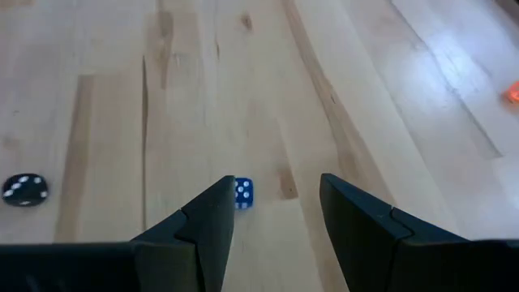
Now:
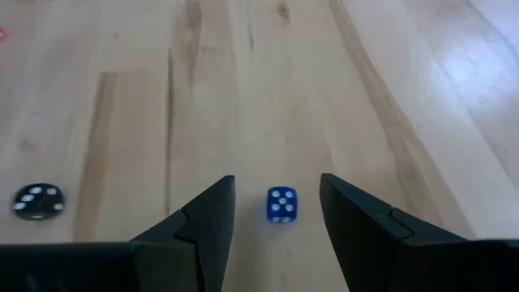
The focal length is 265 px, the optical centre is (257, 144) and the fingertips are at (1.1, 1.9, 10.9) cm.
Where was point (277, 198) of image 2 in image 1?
[237, 187]
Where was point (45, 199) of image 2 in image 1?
[31, 187]
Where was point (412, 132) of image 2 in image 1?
[352, 126]
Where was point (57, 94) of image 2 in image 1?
[37, 94]
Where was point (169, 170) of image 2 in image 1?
[144, 164]
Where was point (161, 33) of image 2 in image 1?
[135, 40]
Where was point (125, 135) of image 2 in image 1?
[103, 132]
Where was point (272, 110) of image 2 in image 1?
[235, 111]
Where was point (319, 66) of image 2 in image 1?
[276, 71]
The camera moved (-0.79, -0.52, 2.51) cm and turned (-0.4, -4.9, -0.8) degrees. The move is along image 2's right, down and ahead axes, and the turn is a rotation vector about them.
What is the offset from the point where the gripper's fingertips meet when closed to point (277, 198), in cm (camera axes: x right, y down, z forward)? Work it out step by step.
In image 1: (237, 187)
Lens distortion: small
With the camera's turn undone = (237, 187) rotated by (0.4, 4.9, 0.8) degrees = (259, 185)
Parallax in x = 259 - 277 = -18 px
Pixels from centre = 259 - 257 = 2 px
Depth = (focal length · move right - pixels from centre · move ahead) / parallax = (265 · (-0.79) - 2 · 2.51) / (-18) = (-209.35 - 5.02) / (-18) = -214.37 / (-18) = 11.9 cm
Right of the camera = (x - centre x) · depth / focal length = (277 - 257) · 11.9 / 265 = 0.9 cm
Down from the camera = (y - centre y) · depth / focal length = (198 - 144) · 11.9 / 265 = 2.4 cm
Offset = (right, down, depth) - fingertips = (0.9, 2.4, 11.9) - (1.1, 1.9, 10.9) = (-0.2, 0.5, 1.0) cm
Would the fingertips close on that exact spot? maybe
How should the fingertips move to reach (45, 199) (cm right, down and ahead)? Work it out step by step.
In image 1: (31, 187)
Lens distortion: small
With the camera's turn undone = (31, 187) rotated by (0.4, 4.9, 0.8) degrees = (67, 180)
Parallax in x = 67 - 45 = 22 px
Pixels from centre = 67 - 257 = -190 px
Depth = (focal length · move right - pixels from centre · move ahead) / parallax = (265 · (-0.79) - (-190) · 2.51) / 22 = (-209.35 - (-476.9)) / 22 = 267.55 / 22 = 12.2 cm
Right of the camera = (x - centre x) · depth / focal length = (45 - 257) · 12.2 / 265 = -9.8 cm
Down from the camera = (y - centre y) · depth / focal length = (199 - 144) · 12.2 / 265 = 2.5 cm
Offset = (right, down, depth) - fingertips = (-9.8, 2.5, 12.2) - (1.1, 1.9, 10.9) = (-10.9, 0.6, 1.3) cm
Would the fingertips close on that exact spot? no
